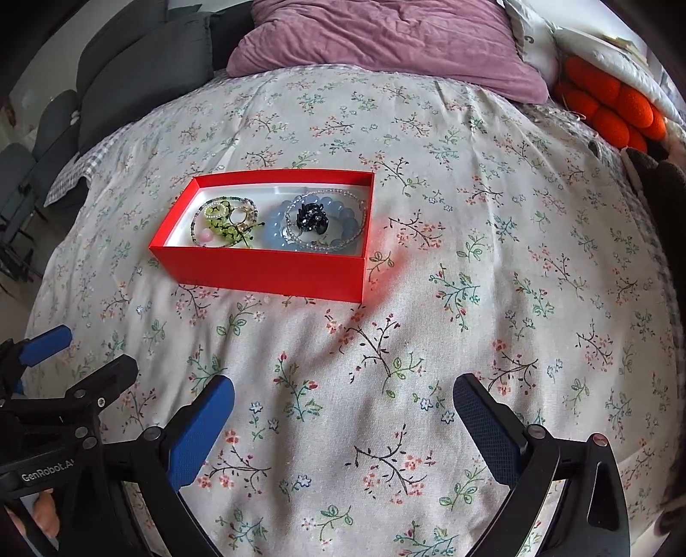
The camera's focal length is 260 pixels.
Determine whether the surface at (403, 474) is located at a distance greater than 30 centimetres from the camera.
Answer: No.
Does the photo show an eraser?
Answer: No.
what is distance of the red box at (266, 269) to the camera
Round it. Write numbers in words.
Answer: Eighteen centimetres.
